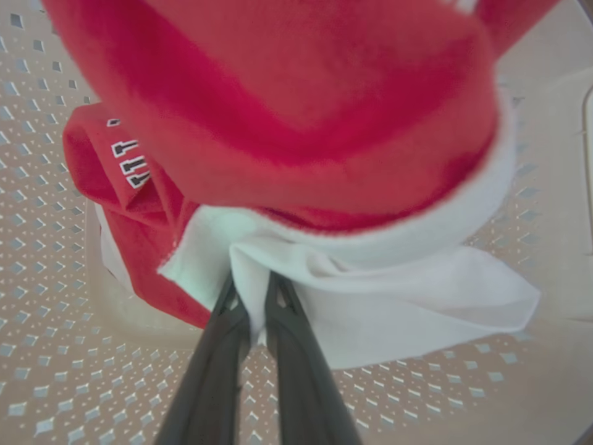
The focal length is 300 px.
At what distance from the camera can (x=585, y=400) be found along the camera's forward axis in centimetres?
10.9

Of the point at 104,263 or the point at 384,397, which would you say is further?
the point at 104,263

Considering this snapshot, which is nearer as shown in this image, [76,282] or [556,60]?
[556,60]

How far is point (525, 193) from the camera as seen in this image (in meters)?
0.148

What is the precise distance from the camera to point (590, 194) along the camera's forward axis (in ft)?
0.417

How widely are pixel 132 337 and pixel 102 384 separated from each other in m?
0.044

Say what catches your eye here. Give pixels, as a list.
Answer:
- clothes (304,124)

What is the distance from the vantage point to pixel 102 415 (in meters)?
0.114

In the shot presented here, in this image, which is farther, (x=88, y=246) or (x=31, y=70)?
(x=88, y=246)

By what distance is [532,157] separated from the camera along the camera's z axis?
0.146m

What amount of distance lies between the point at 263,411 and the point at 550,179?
6.72 inches

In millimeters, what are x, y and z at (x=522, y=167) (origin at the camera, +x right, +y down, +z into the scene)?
(107, -26, 150)

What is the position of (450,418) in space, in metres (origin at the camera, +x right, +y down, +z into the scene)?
(0.063, 0.080, 0.123)

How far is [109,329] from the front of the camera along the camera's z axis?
0.564 feet

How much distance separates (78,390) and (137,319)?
63mm

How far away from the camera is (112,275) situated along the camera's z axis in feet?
0.628

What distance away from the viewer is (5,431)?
0.092 metres

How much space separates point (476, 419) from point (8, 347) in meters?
0.209
